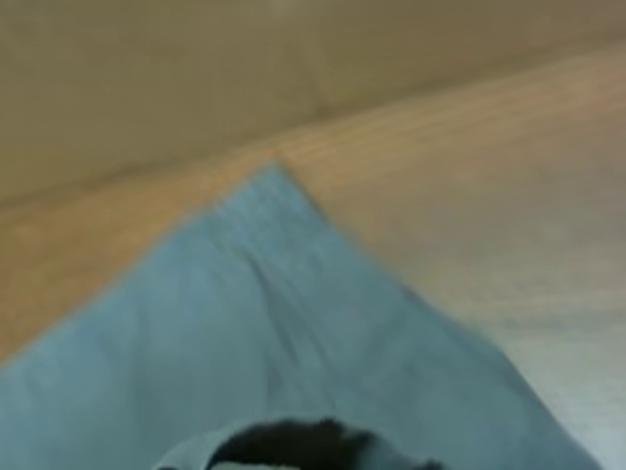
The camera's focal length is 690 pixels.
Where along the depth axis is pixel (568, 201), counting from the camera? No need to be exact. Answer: 0.40 meters
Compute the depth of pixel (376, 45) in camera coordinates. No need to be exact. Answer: 0.42 meters
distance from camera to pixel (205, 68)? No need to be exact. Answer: 0.42 meters
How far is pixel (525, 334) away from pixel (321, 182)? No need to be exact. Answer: 0.16 meters
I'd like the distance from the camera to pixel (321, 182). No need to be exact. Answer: 0.46 meters
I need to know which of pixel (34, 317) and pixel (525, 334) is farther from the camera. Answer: Pixel (34, 317)
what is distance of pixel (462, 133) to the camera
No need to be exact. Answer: 0.44 meters
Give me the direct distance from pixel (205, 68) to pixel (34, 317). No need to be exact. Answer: 0.22 meters
